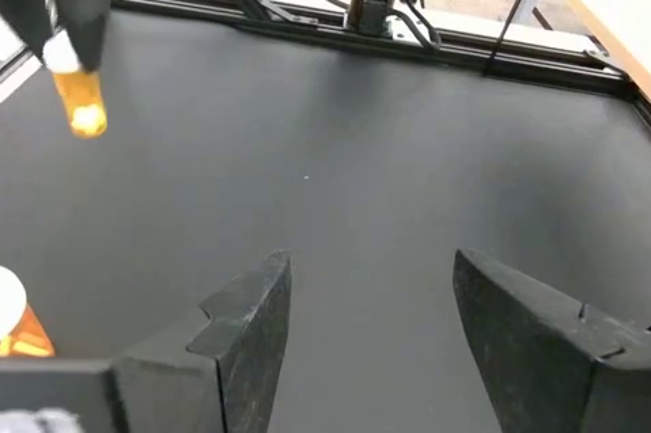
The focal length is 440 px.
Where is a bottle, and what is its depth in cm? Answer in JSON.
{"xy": [78, 82], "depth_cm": 26.5}
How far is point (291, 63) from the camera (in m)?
0.516
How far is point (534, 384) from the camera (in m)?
0.071
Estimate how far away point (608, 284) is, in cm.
34.9
